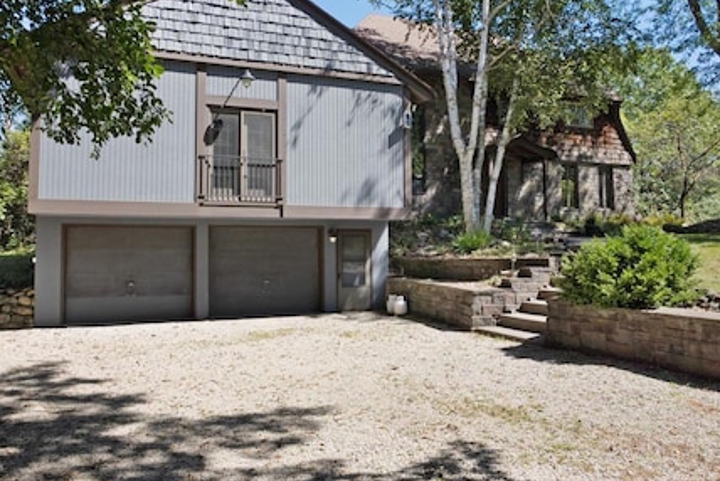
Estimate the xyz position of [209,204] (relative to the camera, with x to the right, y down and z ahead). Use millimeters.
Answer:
(-2964, -717, 11011)

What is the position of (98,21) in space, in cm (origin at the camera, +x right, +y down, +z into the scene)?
(-229, -192, 480)

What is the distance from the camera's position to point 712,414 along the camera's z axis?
5.09 metres

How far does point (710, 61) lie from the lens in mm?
18874

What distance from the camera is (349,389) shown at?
19.9 feet

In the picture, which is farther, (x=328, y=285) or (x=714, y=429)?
(x=328, y=285)

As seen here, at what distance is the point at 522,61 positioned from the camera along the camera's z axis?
16.0m

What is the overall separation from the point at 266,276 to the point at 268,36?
17.2 ft

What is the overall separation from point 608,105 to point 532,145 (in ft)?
12.1

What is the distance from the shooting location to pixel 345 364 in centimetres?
736

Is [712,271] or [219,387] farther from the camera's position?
[712,271]

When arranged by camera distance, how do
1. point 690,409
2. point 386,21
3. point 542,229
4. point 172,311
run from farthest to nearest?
point 386,21 > point 542,229 > point 172,311 > point 690,409

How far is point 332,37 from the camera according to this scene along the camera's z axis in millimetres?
12531

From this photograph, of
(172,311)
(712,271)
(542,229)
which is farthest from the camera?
(542,229)

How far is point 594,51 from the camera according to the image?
660 inches

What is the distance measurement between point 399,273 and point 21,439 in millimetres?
10486

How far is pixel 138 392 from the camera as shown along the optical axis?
5.90 metres

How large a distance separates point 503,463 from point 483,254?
8924 millimetres

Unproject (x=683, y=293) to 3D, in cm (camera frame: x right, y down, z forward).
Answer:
(396, 64, 719)

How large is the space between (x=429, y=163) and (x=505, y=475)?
14773 millimetres

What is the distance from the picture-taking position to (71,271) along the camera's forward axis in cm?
1097

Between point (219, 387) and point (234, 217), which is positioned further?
point (234, 217)

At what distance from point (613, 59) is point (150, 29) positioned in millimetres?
15777
